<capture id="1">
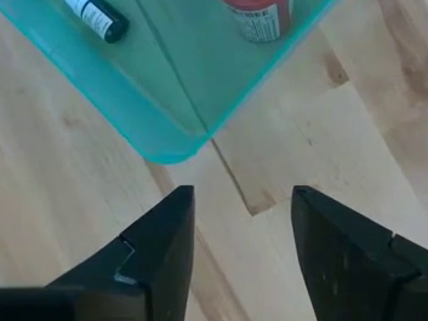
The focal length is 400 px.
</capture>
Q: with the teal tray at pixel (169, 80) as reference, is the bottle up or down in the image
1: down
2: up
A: 2
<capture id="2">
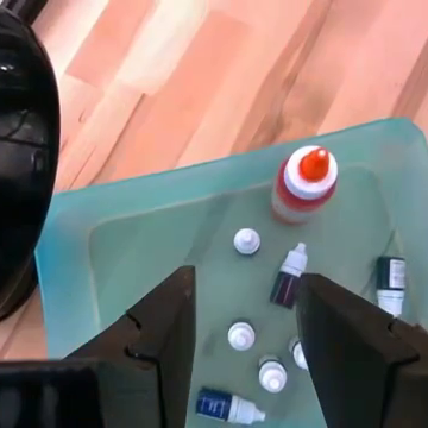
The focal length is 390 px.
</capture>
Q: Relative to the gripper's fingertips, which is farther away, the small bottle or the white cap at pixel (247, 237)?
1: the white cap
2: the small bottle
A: 1
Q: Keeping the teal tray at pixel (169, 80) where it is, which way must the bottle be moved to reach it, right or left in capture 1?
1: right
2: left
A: 1
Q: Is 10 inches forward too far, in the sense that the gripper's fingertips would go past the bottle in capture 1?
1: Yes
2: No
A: 1
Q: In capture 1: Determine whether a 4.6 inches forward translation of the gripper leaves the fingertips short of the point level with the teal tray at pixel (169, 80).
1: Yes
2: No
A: 1
